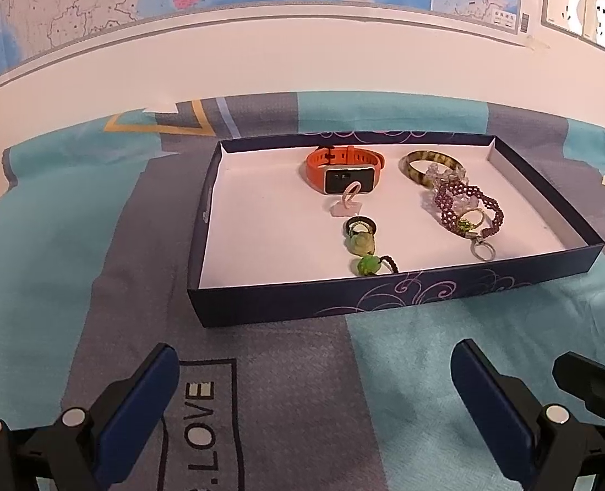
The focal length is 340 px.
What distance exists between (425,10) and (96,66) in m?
0.403

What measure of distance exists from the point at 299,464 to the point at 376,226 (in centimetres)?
17.5

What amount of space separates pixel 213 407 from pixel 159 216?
0.171m

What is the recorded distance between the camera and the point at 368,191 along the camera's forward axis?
0.280m

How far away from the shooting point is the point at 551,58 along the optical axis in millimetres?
337

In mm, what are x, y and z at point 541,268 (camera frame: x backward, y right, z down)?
(-188, 161, 15)

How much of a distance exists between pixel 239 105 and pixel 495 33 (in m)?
0.345

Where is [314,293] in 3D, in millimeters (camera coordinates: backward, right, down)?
(-174, 6, 25)

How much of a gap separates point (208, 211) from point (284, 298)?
9.8cm

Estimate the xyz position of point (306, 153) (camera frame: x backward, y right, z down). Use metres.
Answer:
(-0.316, 0.003, -0.088)

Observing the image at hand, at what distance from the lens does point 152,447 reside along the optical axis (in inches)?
5.11

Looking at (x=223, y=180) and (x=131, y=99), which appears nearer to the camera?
(x=223, y=180)

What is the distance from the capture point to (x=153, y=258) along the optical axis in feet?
0.746

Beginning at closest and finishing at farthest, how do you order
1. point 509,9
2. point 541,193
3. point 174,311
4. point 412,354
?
point 412,354 < point 174,311 < point 541,193 < point 509,9

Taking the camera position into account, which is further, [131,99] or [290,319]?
[131,99]

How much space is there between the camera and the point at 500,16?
30.7cm

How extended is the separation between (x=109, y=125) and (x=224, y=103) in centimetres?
15.0

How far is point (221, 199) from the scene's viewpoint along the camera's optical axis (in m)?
0.277

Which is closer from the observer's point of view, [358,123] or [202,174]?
[202,174]

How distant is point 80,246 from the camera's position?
239 mm

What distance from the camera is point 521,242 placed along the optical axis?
0.234 meters

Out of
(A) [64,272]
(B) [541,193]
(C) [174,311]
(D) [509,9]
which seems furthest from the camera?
(D) [509,9]

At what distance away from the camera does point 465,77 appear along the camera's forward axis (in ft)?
1.201
